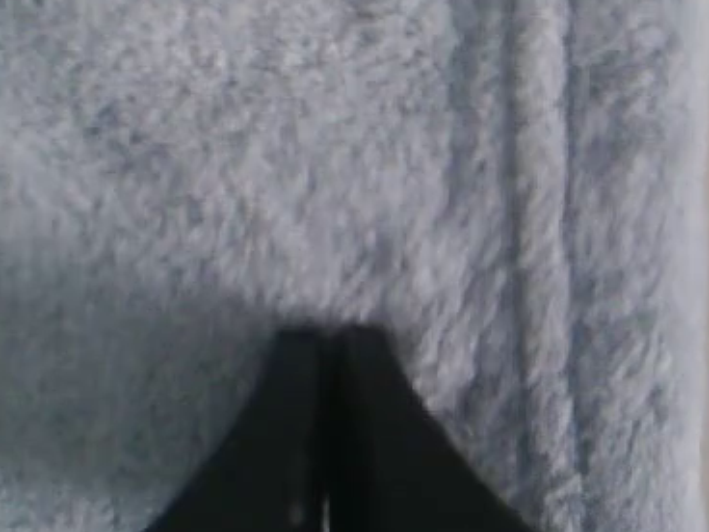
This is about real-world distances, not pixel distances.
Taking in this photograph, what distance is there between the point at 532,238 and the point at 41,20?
0.065 m

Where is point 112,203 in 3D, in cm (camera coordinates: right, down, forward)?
(-2.9, -0.8, 11.4)

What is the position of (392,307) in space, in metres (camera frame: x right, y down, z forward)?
(0.005, 0.005, 0.118)

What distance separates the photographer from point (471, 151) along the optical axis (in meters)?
0.115

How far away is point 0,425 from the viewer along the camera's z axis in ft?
0.392

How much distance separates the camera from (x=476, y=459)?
12.2 centimetres

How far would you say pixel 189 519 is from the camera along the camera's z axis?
0.078 meters

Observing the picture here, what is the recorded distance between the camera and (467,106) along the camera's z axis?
0.114 meters

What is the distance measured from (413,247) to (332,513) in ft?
0.104

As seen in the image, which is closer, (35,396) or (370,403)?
(370,403)

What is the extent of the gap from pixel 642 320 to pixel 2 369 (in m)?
0.078

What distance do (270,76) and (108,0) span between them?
21mm

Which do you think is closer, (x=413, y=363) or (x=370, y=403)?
(x=370, y=403)

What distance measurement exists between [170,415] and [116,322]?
0.013 metres

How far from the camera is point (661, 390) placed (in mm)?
121

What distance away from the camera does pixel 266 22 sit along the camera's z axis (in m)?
0.112

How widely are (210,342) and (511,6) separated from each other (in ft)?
0.179

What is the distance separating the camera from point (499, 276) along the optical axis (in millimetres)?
118

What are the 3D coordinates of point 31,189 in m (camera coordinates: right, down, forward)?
(-0.039, -0.009, 0.114)

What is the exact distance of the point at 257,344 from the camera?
11.8 cm
